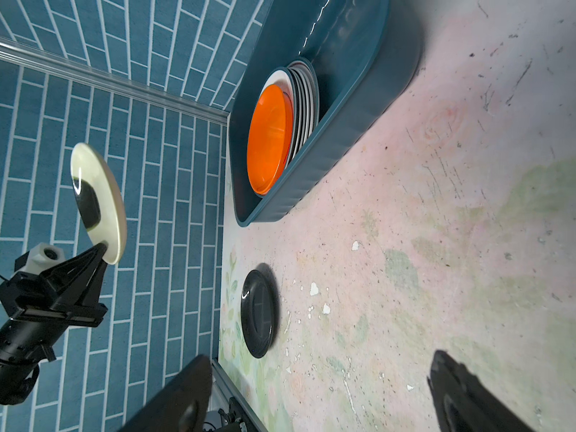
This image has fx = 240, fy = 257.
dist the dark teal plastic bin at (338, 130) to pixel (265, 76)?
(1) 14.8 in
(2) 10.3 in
2
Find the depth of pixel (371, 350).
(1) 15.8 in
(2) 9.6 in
2
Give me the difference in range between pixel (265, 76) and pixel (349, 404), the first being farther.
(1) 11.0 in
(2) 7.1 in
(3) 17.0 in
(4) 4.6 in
2
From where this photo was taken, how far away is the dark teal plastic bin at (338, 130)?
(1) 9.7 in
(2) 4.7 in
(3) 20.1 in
1
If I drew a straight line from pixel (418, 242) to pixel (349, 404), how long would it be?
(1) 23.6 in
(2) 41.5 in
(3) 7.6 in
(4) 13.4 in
3
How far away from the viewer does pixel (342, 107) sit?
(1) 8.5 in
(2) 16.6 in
1
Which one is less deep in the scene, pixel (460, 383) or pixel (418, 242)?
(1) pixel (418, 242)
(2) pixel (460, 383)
2
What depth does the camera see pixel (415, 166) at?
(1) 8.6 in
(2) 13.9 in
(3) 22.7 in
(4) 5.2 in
1
